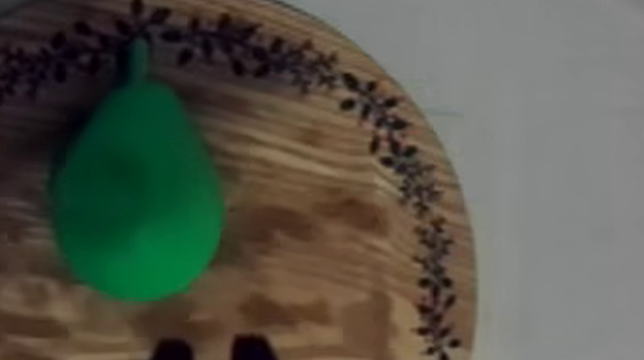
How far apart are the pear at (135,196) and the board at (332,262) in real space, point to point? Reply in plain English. Estimated: 12 centimeters.
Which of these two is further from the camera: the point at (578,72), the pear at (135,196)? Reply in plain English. My answer is the point at (578,72).
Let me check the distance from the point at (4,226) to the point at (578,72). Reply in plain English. I get 29 centimeters.
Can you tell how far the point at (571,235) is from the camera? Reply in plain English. Looks like 39 centimeters.
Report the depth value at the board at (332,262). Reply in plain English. I'd say 33 centimeters.
